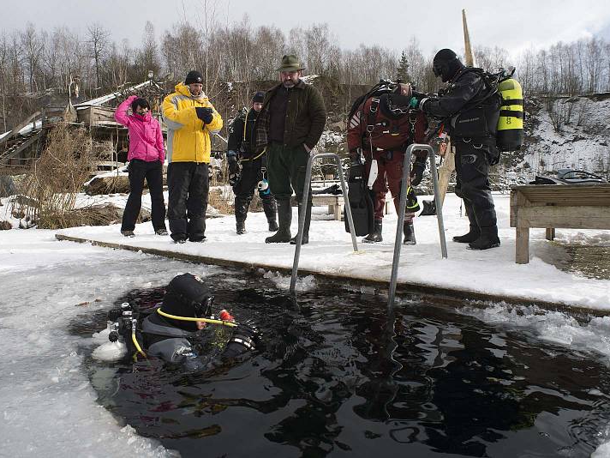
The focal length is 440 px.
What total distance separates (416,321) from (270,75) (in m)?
50.4

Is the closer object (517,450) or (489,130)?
(517,450)

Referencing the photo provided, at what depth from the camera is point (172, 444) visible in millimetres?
1391

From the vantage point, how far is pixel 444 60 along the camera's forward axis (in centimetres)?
430

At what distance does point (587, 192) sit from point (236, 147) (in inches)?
187

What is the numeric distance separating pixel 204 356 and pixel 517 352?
1482 mm

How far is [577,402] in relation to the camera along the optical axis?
1632mm

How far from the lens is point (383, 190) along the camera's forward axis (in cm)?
522

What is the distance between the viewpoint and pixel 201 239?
5711 mm

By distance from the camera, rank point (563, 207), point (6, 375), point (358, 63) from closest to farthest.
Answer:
point (6, 375)
point (563, 207)
point (358, 63)

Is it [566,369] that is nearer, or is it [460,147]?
[566,369]

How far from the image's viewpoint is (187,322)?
7.42 ft

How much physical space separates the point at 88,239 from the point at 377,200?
397 centimetres

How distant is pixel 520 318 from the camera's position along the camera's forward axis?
255 centimetres

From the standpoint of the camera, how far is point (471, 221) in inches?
186

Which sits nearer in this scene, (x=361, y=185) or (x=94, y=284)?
(x=94, y=284)

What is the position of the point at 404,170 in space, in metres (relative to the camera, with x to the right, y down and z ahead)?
(0.71, -0.42, 3.16)

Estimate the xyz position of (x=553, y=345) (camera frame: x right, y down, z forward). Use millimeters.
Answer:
(1218, 568, 2176)

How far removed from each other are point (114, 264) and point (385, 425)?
3822 mm

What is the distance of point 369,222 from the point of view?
461cm

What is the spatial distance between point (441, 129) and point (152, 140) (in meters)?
3.94

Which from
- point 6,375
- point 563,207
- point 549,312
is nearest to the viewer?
point 6,375

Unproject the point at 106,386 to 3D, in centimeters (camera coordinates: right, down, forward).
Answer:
(-82, 65, 180)
